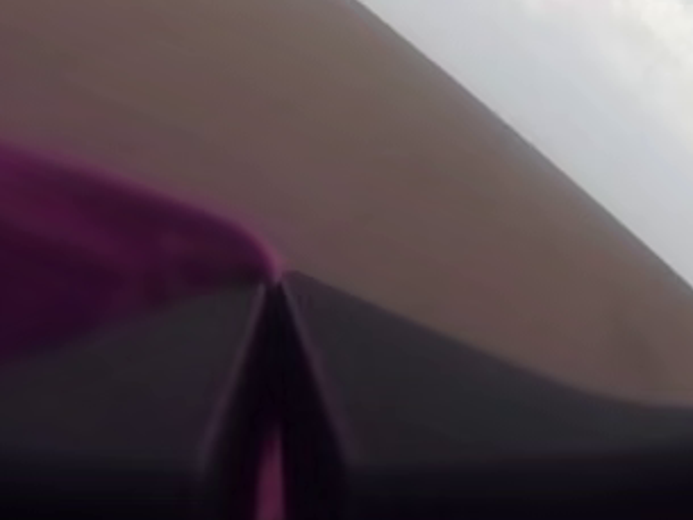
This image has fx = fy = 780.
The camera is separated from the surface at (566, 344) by 268 millimeters.
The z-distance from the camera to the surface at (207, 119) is 256 millimeters.
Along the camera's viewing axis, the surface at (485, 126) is 284 millimeters out.
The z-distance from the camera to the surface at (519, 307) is 268 millimeters.
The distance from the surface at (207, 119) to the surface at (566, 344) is 147 millimeters.
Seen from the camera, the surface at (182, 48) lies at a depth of 261 millimeters.
